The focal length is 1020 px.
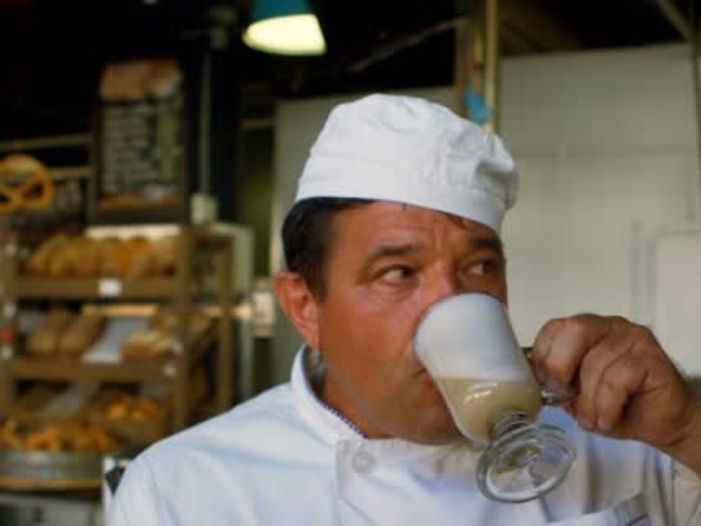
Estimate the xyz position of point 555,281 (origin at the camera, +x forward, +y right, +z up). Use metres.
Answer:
(5.01, 1.02, -0.09)

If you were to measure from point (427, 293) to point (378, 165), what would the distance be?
0.18 m

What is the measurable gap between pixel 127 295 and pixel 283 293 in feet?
9.92

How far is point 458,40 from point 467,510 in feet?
7.89

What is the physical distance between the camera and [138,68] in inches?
204

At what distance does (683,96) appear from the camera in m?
4.75

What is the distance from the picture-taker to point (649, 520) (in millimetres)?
1403

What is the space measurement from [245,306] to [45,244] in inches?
39.2

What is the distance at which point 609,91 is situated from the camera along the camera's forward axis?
4.92m

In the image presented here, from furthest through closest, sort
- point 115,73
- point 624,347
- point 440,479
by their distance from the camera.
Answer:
point 115,73, point 440,479, point 624,347

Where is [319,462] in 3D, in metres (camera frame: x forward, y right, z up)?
(1.46, -0.04, -0.29)

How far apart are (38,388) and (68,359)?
29 centimetres

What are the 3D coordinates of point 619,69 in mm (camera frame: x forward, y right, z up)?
(4905, 1313, 941)

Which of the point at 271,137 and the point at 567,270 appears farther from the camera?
the point at 271,137

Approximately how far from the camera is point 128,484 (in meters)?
1.46

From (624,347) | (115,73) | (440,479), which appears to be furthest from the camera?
(115,73)

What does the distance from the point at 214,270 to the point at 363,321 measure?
350 cm

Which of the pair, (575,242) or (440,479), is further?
(575,242)

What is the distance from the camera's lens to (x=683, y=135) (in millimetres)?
4757

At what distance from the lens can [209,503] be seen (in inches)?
55.3

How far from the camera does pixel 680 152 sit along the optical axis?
4.77 meters

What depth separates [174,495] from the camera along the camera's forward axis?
4.66ft

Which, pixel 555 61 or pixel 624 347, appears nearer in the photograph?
pixel 624 347
